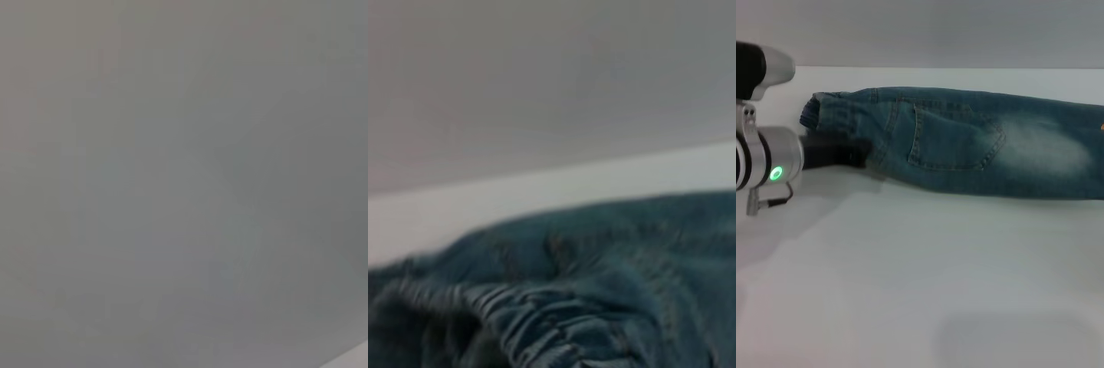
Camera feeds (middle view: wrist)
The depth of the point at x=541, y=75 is 13.1 inches.
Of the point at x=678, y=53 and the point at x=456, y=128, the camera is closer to the point at x=456, y=128.
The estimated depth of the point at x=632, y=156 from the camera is 17.6 inches.
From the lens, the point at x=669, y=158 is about 18.5 inches away.
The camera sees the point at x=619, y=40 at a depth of 13.7 inches.
